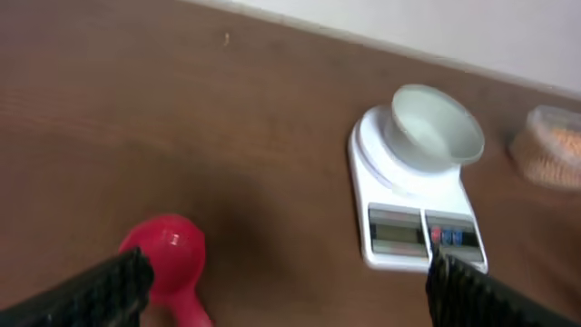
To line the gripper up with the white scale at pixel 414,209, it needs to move 5.5 inches to the right.
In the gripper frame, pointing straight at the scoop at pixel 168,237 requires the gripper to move down.
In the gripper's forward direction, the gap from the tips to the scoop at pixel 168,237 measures 4.8 inches.
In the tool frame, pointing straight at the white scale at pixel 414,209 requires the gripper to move down.
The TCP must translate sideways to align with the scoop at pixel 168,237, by 4.0 inches to the left.
